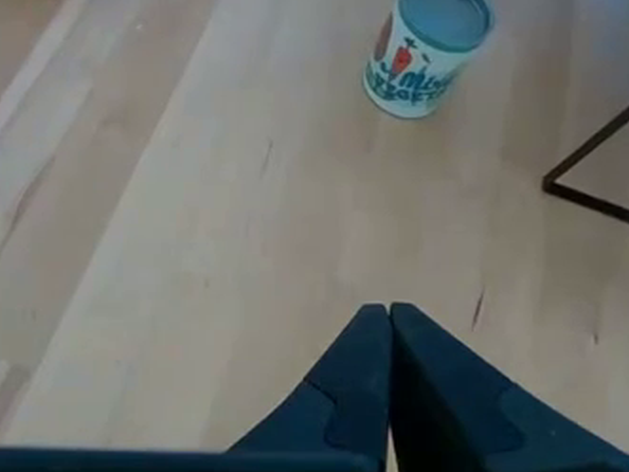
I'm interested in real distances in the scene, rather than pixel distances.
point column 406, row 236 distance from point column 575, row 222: 0.137 m
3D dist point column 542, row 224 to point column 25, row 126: 0.358 m
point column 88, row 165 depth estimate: 0.382 m
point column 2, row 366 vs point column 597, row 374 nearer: Point column 2, row 366
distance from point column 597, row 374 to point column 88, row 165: 0.360 m
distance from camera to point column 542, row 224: 0.445 m
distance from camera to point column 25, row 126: 0.382 m
